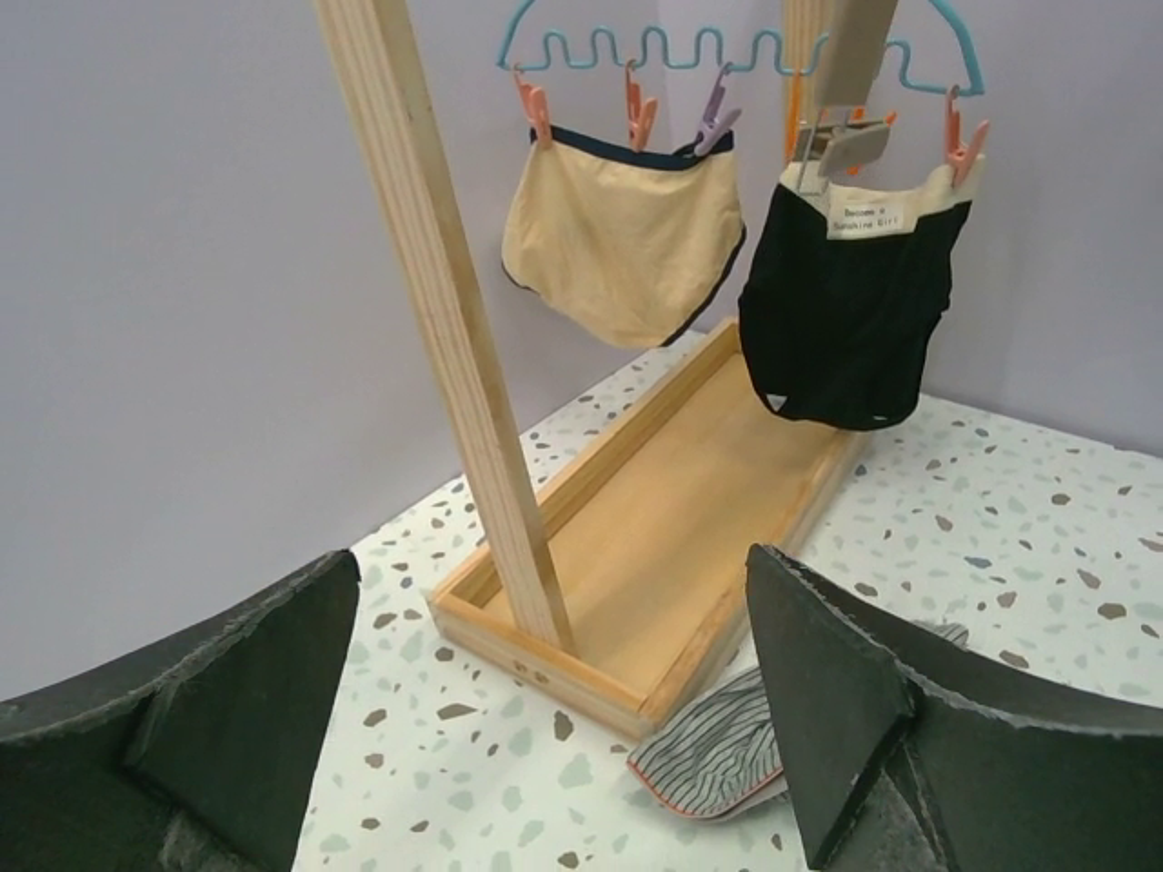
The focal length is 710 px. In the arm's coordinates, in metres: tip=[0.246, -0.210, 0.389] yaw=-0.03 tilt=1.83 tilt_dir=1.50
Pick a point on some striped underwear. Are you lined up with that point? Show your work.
Striped underwear: at (713, 763)
Going straight down, the gripper lands: below the picture
Gap right in the picture ≈ 0.037 m
Gap up in the picture ≈ 0.180 m
Picture right, in the arm's axes = (cos(yaw), sin(yaw)) = (cos(-0.03), sin(-0.03)) = (1.000, -0.030)
Picture up, in the arm's axes = (-sin(yaw), cos(yaw)) = (0.030, 1.000)
Move = gap right · picture right + gap up · picture up = 0.037 · (1.000, -0.030) + 0.180 · (0.030, 1.000) = (0.042, 0.179) m
Goal = tip + move = (0.246, -0.210) + (0.042, 0.179) = (0.288, -0.031) m
Distance to move = √(0.042² + 0.179²) = 0.184 m
Lined up (within 0.02 m)? 0.184 ≥ 0.02, so no
